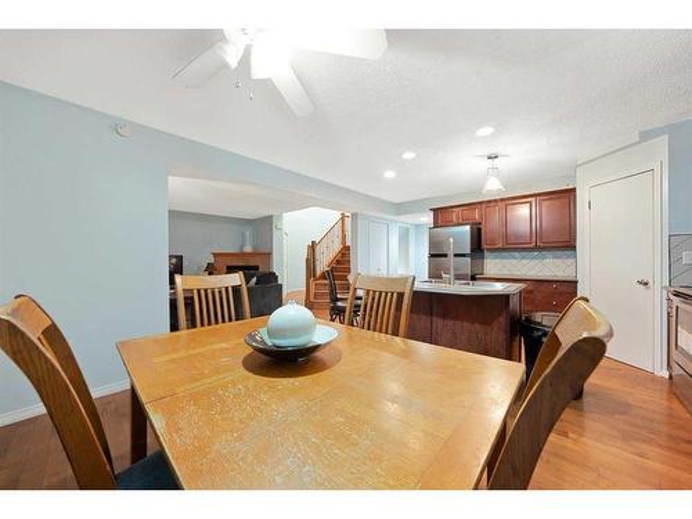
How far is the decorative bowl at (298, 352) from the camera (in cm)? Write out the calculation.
Edge pixels: (244, 341), (338, 334)
Actual size ~ 32.5 cm
Size in pixels = sqrt((338 - 244)**2 + (341 - 334)**2) = 94 px
Focal length ~ 280 px
Distance = focal length * actual size / size in pixels = 280 * 32.5 / 94 = 96.8 cm
